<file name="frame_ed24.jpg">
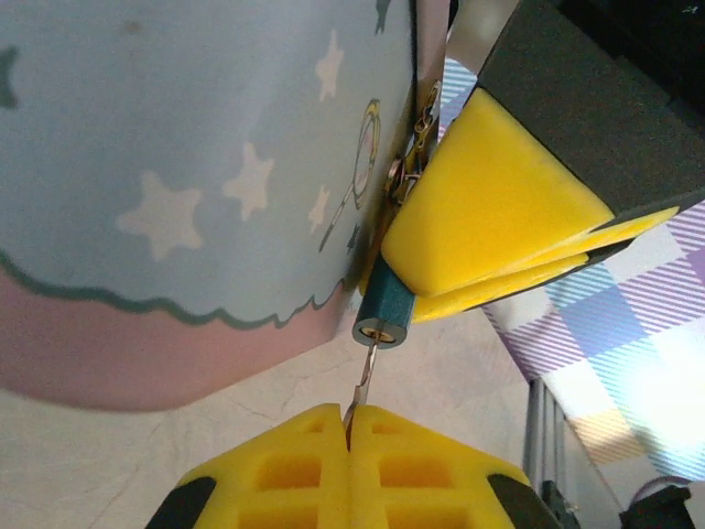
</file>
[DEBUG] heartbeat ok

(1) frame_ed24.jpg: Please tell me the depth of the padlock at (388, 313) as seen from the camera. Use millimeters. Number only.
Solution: 90
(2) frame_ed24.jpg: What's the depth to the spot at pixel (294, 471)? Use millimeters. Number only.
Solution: 72
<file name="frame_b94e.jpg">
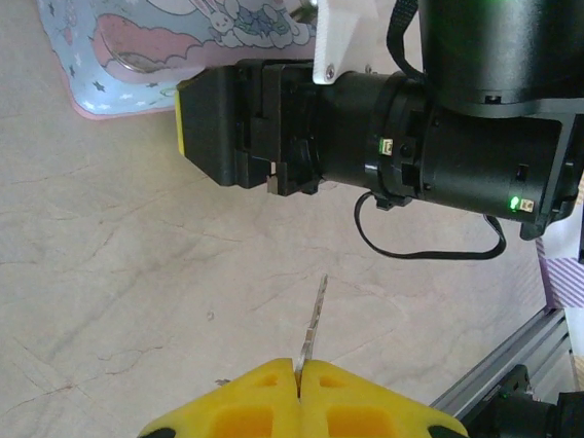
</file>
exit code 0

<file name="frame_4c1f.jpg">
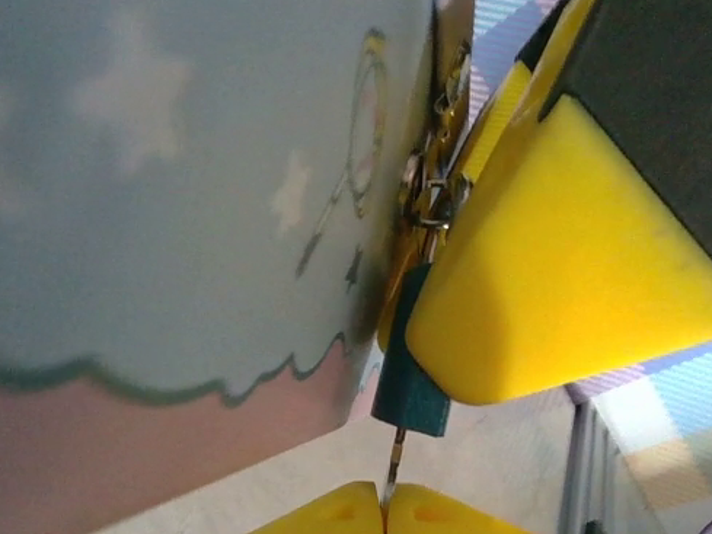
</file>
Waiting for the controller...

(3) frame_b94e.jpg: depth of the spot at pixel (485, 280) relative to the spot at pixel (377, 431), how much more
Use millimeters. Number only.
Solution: 448
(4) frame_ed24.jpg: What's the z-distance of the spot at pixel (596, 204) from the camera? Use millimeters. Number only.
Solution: 78
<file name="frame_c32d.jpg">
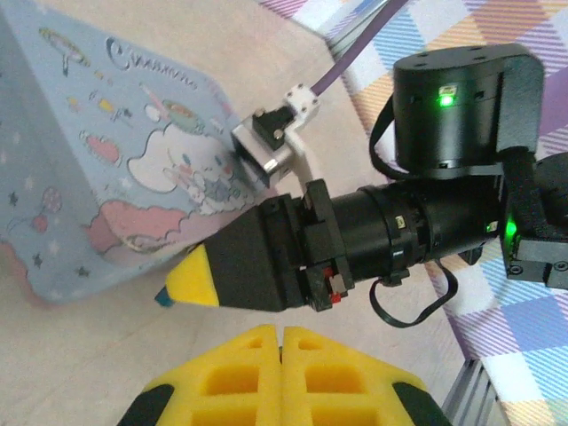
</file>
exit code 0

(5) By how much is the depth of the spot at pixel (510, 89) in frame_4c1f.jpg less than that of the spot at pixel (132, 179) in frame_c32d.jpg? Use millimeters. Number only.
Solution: 42
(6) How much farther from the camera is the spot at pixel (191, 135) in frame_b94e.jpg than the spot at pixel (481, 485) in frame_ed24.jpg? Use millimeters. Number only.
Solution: 152
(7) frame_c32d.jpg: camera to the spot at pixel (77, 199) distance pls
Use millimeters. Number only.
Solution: 140
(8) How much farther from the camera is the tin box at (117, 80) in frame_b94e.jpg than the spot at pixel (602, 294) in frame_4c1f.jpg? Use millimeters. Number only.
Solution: 116
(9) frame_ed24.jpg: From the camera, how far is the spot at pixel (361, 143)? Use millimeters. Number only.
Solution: 72
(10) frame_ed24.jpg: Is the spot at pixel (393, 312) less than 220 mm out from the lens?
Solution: Yes
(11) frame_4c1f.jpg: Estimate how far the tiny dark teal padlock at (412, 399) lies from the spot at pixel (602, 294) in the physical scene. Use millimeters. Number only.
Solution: 33
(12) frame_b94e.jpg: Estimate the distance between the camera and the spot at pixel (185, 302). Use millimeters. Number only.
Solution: 256
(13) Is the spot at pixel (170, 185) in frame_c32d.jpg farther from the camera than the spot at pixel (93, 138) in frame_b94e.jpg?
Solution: No
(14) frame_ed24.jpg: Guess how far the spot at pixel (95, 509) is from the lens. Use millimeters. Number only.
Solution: 157
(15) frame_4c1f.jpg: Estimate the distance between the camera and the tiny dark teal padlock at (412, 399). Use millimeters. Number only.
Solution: 88
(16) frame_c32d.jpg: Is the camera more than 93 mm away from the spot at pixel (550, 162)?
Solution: Yes
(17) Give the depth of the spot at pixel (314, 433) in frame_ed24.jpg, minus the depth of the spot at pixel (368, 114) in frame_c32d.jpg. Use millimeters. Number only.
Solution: -709
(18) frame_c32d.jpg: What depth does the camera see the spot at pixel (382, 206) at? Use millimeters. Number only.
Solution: 200
